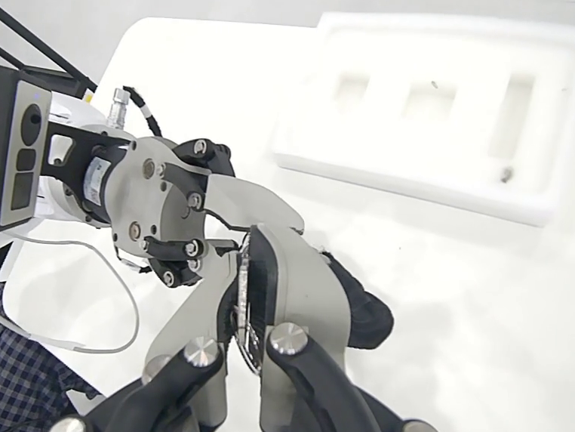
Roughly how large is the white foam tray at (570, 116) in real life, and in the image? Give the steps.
Real size: about 28.6 cm
Edges: (317, 71), (573, 130)
Apparent size = sqrt((573 - 317)^2 + (130 - 71)^2) = 263 px
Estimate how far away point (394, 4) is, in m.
1.136
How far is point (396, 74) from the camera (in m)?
0.415
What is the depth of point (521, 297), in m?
0.343
